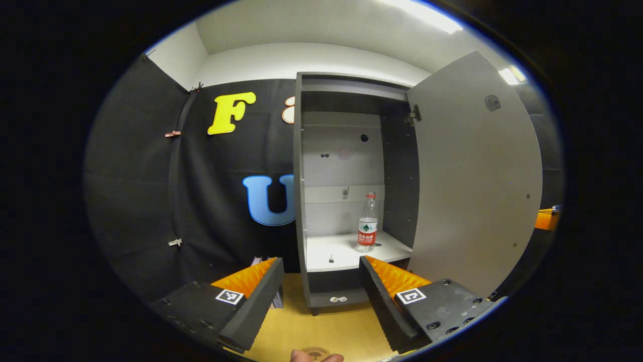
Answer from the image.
Along the camera's viewing axis, the cabinet shelf at (332, 251) is 50.3 centimetres out.
The camera's distance to the spot at pixel (268, 95) comes out to 80.6 centimetres.
The distance between the lens and the spot at pixel (373, 130) is 69.8 centimetres.
The camera's distance to the spot at pixel (281, 113) comes out to 81.9 centimetres.
Measured point to point, the cabinet shelf at (332, 251) and the spot at pixel (268, 95) are 98.7 centimetres apart.
The photo places the spot at pixel (289, 210) at a depth of 80.6 centimetres.
The camera sees the spot at pixel (226, 123) at a depth of 74.9 centimetres.
The spot at pixel (424, 263) is at a depth of 34.1 centimetres.
